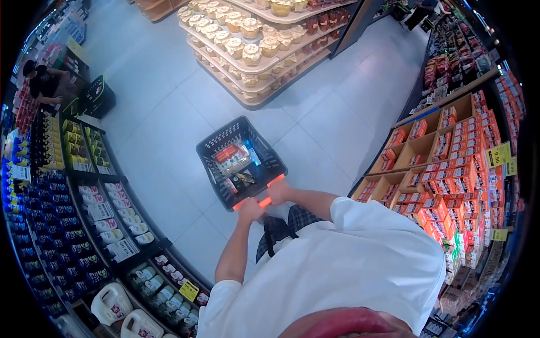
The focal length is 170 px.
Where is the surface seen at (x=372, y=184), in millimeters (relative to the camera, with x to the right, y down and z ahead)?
(974, 233, 1349)

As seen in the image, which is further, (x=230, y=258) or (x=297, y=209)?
(x=297, y=209)

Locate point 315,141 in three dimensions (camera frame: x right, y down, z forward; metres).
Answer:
(0.458, -0.160, 1.549)

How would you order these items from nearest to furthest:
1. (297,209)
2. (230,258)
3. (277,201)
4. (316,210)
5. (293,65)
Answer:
1. (230,258)
2. (316,210)
3. (277,201)
4. (297,209)
5. (293,65)

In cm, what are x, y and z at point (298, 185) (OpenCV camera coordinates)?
(27.9, 22.2, 142.7)

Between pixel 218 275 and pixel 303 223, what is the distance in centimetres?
43.9

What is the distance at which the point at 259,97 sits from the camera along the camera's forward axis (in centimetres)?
142.5

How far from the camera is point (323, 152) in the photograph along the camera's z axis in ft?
5.07

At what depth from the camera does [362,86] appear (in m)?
1.76

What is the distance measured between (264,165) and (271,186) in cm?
78.0

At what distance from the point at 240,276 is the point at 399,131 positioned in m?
1.90

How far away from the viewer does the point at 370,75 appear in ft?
5.67

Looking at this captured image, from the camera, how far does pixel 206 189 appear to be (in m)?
1.46

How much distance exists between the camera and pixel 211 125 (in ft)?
4.97

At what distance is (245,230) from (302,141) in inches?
44.15

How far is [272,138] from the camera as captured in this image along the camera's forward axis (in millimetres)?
1467

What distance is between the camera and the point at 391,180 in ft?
3.63

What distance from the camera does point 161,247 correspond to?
1189 millimetres

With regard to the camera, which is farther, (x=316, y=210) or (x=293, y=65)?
(x=293, y=65)

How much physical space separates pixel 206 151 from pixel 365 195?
51.73 inches

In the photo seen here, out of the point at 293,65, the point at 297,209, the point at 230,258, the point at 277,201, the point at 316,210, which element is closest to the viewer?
the point at 230,258

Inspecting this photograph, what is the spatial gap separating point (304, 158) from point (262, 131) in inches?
17.22

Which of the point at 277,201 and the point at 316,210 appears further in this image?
the point at 277,201
